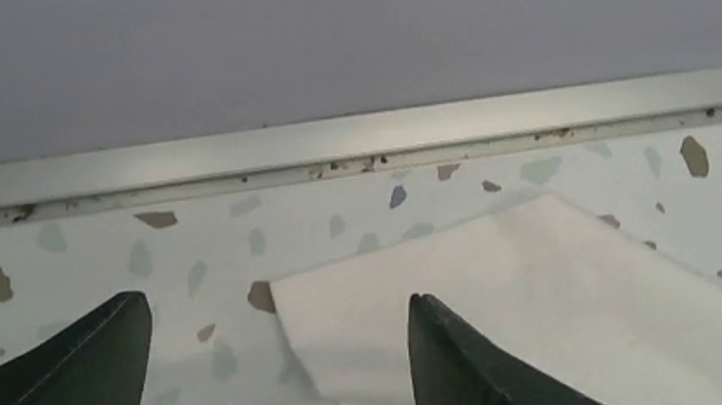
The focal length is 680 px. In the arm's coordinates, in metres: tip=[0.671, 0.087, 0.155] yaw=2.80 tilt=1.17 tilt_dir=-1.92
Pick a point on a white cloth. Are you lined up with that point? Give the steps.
White cloth: pixel (586, 303)
Where the gripper would land if lowered vertically: (283, 362)
Offset right in the image ≈ 0.128 m
Offset up in the image ≈ 0.024 m
Image right, in the arm's axes = (cos(yaw), sin(yaw)) = (cos(2.80), sin(2.80)) = (-0.942, 0.335)
Image up, in the arm's axes = (-sin(yaw), cos(yaw)) = (-0.335, -0.942)
Move = offset right * image right + offset up * image up = 0.128 * (-0.942, 0.335) + 0.024 * (-0.335, -0.942) = (-0.129, 0.020) m
Target = tip + move = (0.671, 0.087) + (-0.129, 0.020) = (0.542, 0.107) m
Distance to move = sqrt((-0.129)^2 + 0.020^2) = 0.131 m
Lined up (within 0.02 m)? 0.131 >= 0.02, so no
